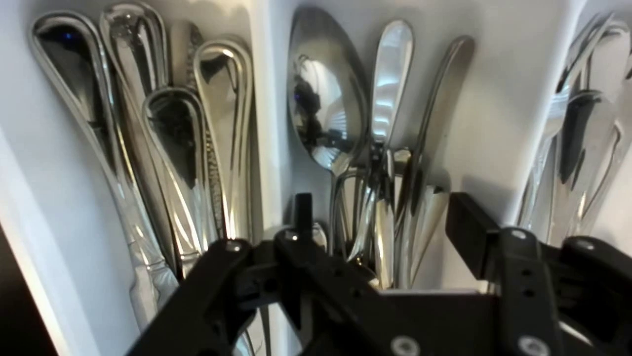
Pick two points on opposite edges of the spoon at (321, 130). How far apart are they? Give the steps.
Real size ≈ 2.9 cm
Opposite edges: (295, 130), (365, 130)
Apparent size = 365 - 295 = 70 px
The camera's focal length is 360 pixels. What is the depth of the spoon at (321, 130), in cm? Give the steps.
Depth = focal length × real size / apparent size = 360 × 2.9 / 70 = 14.9 cm
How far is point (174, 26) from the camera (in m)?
0.134
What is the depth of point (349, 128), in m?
0.151
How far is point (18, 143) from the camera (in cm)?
12.6
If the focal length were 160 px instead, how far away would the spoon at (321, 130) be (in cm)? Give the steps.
Depth = focal length × real size / apparent size = 160 × 2.9 / 70 = 6.6 cm
